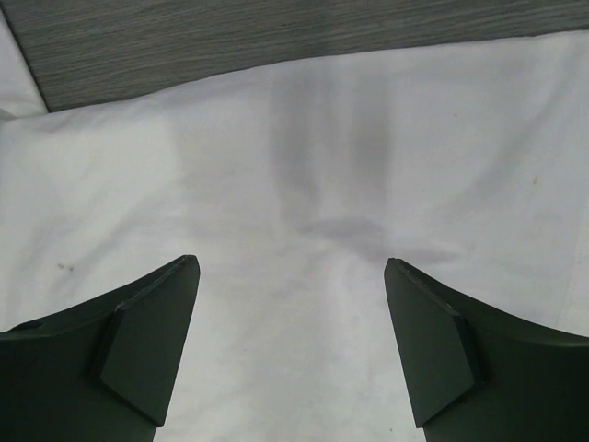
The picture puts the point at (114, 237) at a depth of 0.30 m.
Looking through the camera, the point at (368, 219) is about 0.25 m away.
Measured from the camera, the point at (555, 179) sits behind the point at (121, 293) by 0.11 m.
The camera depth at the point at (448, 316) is 0.09 m.
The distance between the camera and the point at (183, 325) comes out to 0.13 m.
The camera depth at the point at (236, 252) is 0.28 m.
